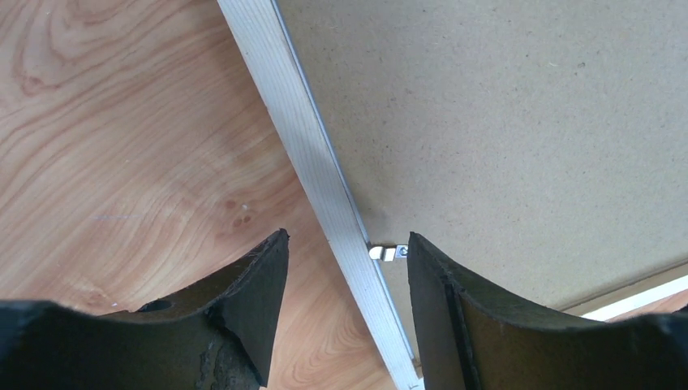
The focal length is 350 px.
Q1. Next: depth of the spot at pixel <73, 241> minus depth of the spot at pixel <418, 247>. No need to be exact.
A1. About 2in

Q2. Next: depth of the spot at pixel <350, 136> minus depth of the spot at pixel <426, 293>. No need to be exact.
A2. About 2in

Q3. Next: depth of the spot at pixel <630, 80> minus depth of the spot at pixel <564, 322>. No need to be exact.
A3. About 4in

